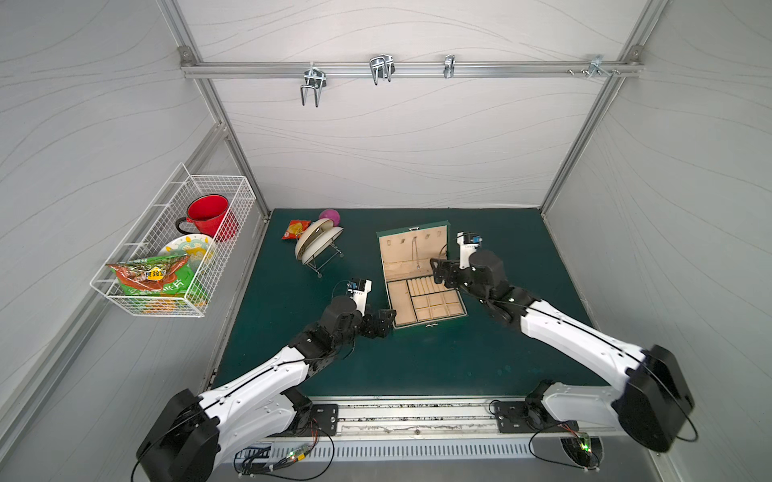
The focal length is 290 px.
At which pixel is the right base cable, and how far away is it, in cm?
(489, 405), 75.9 cm
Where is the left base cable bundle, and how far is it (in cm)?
(255, 462), 69.8 cm
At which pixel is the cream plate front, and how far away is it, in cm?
(331, 236), 91.6 cm
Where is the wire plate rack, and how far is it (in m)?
(333, 250), 1.078 m
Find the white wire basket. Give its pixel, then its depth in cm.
(210, 213), 68.1 cm
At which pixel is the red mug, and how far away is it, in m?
(211, 215), 0.664 m
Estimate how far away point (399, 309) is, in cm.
89.9
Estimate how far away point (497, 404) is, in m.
0.762
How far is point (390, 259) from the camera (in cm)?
93.3
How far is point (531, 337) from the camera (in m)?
0.571
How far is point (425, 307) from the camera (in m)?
0.896
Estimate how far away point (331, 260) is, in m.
1.051
